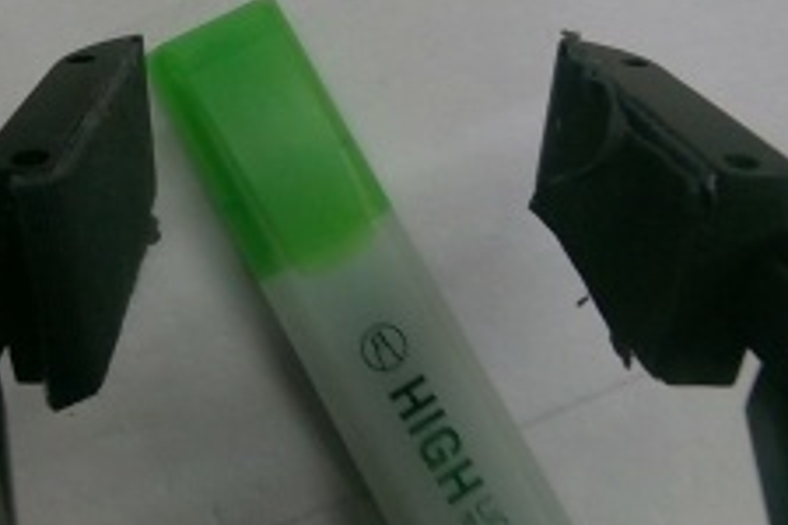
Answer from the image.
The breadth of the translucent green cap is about 2cm.
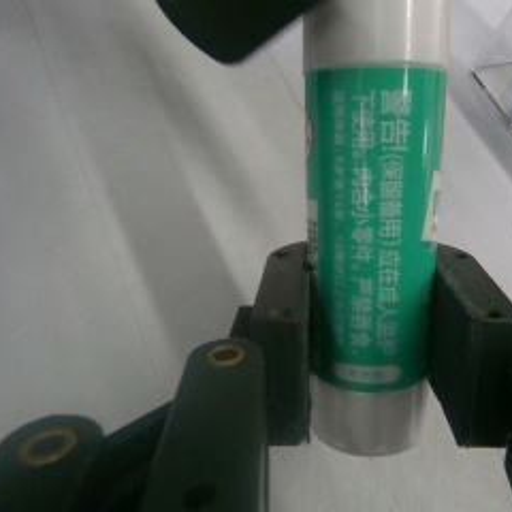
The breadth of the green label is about 2cm.
